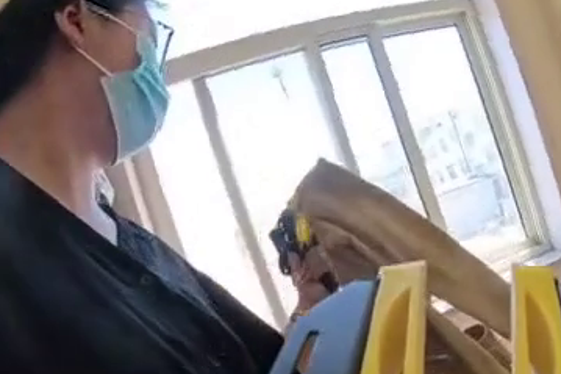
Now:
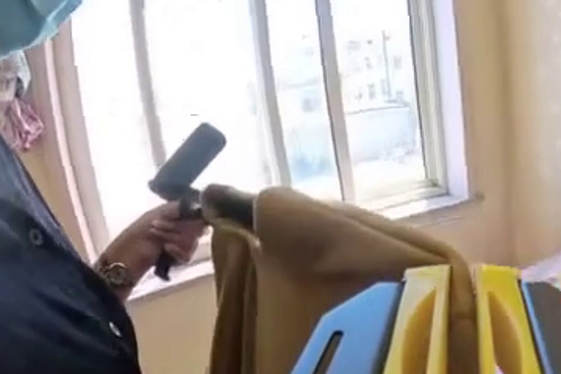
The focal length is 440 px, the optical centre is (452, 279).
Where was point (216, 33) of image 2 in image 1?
[290, 133]
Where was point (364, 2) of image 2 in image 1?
[427, 78]
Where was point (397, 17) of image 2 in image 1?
[463, 83]
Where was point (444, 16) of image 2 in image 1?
[509, 71]
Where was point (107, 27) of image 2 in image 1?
[182, 143]
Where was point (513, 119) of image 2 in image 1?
out of view
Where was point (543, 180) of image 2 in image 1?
out of view
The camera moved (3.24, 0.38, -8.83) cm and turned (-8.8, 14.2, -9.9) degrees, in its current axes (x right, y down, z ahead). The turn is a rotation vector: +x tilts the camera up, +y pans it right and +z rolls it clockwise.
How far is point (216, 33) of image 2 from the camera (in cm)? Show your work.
In image 1: (290, 133)
Lens distortion: too large to triangulate
Depth ≈ 149.4 cm
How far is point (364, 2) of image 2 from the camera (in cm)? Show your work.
In image 1: (427, 78)
Lens distortion: too large to triangulate
Depth ≈ 182.4 cm
